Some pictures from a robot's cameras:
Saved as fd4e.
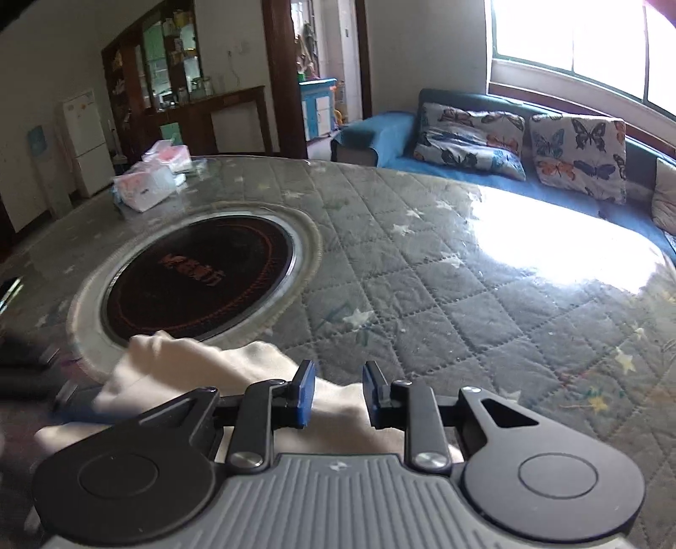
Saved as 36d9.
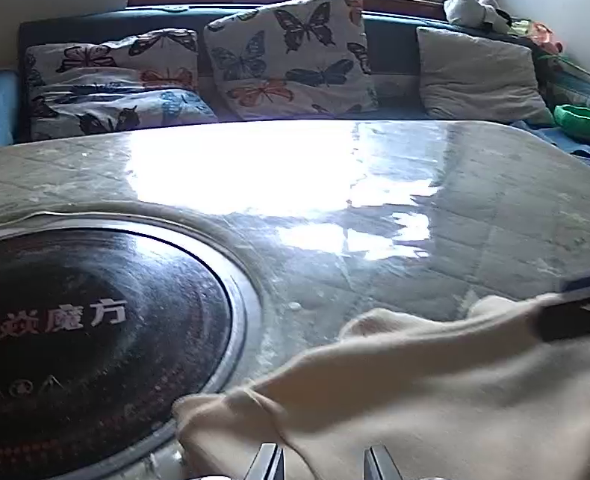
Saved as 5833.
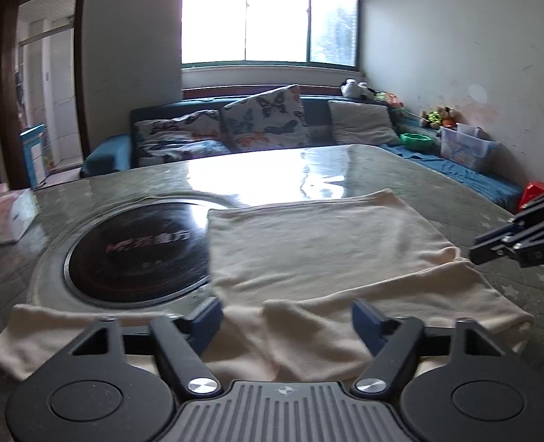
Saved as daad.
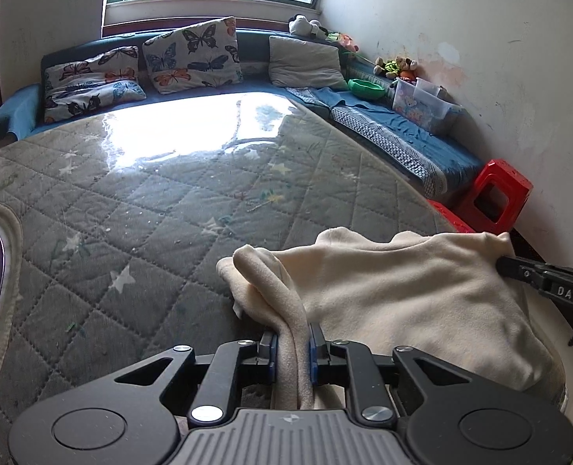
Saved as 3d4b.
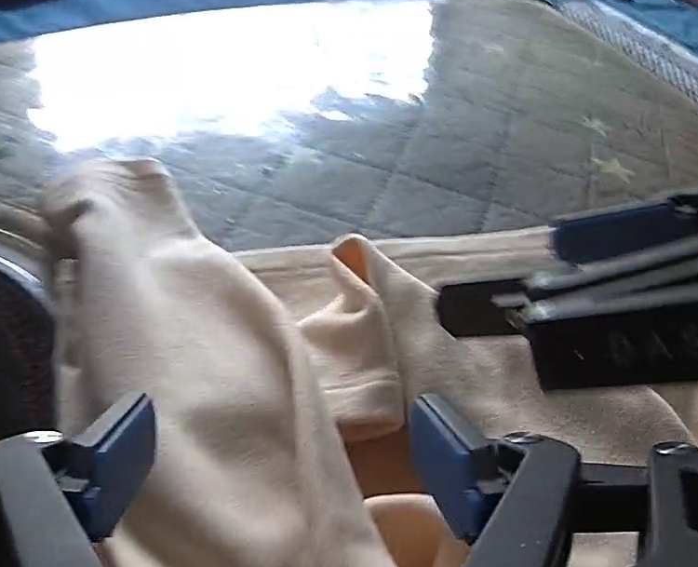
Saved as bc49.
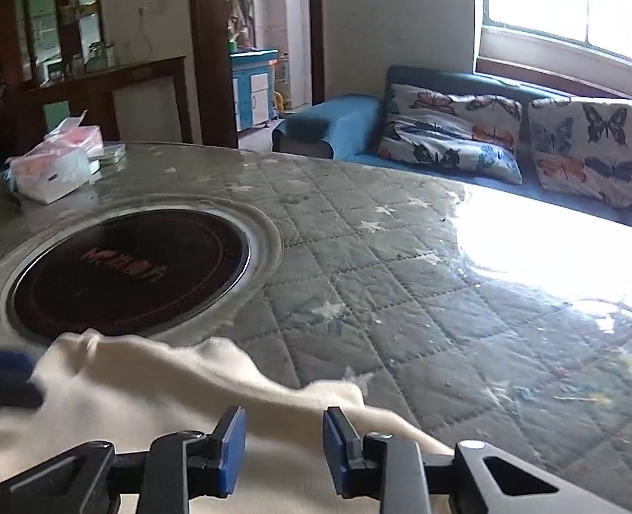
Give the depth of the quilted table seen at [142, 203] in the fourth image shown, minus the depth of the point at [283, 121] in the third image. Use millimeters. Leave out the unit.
-1805
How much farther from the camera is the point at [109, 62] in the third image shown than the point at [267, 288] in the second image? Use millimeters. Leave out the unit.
1332
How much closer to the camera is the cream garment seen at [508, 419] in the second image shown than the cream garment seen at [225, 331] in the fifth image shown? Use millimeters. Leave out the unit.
41
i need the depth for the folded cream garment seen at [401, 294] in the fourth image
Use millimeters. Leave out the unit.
187
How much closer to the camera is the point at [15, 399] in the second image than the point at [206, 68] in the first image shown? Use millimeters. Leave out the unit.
1959
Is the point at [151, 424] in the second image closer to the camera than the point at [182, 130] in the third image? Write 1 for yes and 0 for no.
1
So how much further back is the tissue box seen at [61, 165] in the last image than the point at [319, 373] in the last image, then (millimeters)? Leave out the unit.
272
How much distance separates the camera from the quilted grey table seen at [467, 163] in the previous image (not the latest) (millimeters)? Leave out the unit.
394
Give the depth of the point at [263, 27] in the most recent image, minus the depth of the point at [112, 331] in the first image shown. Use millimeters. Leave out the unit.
3743
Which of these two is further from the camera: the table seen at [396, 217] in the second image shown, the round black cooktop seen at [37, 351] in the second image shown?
table
